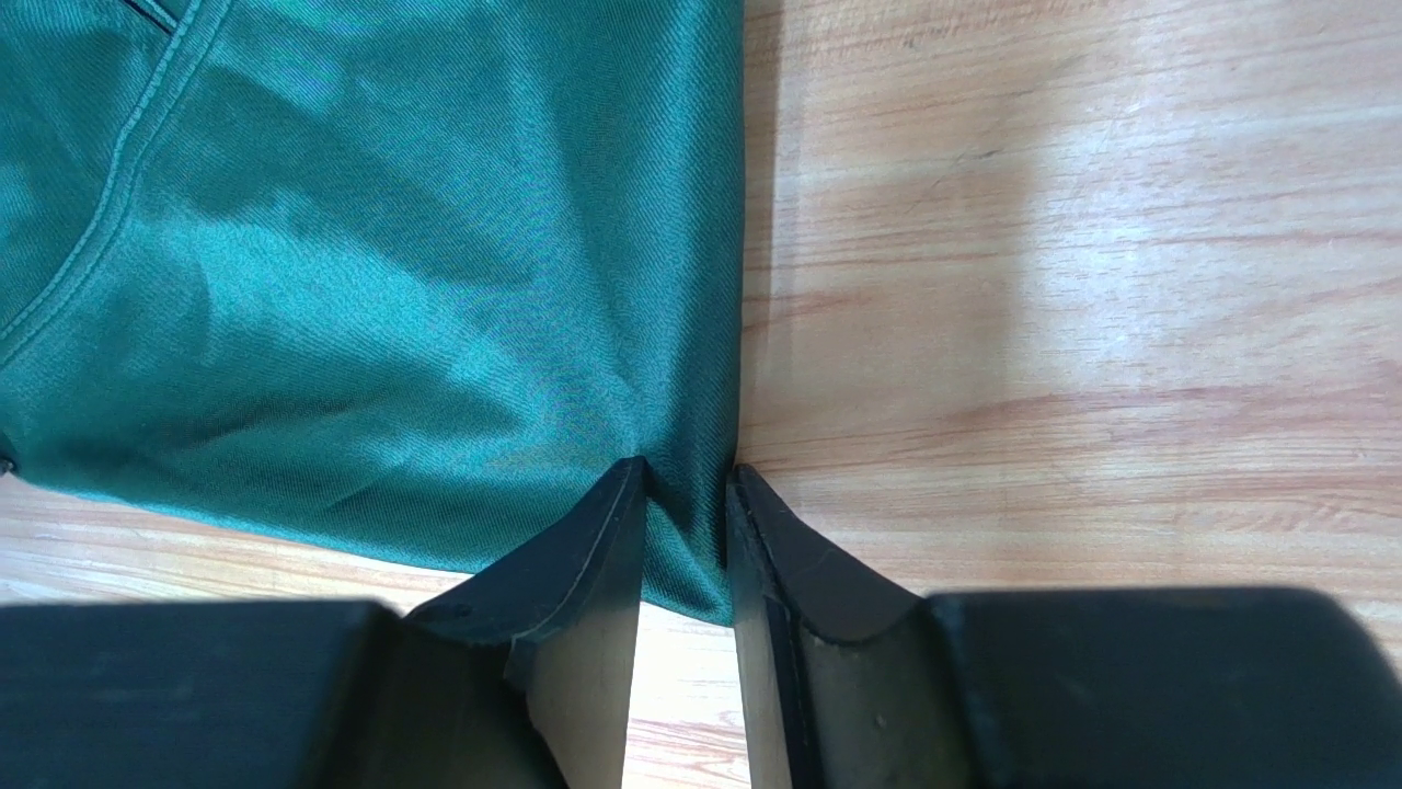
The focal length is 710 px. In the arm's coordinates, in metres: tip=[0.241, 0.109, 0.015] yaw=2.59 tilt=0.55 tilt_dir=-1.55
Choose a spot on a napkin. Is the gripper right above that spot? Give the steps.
Napkin: at (330, 247)
Where the gripper would land: (689, 473)
Error right in the image ≈ -0.083 m
Error up in the image ≈ 0.043 m
Image right, in the arm's axes = (cos(yaw), sin(yaw)) = (cos(2.59), sin(2.59)) = (-0.852, 0.524)
Image up, in the arm's axes = (-sin(yaw), cos(yaw)) = (-0.524, -0.852)
Move = error right × image right + error up × image up = -0.083 × (-0.852, 0.524) + 0.043 × (-0.524, -0.852) = (0.048, -0.080) m
New position = tip + move = (0.241, 0.109) + (0.048, -0.080) = (0.289, 0.029) m
Length of the move = √(0.048² + (-0.080)²) = 0.093 m
Lined up (within 0.02 m)? 0.093 ≥ 0.02, so no
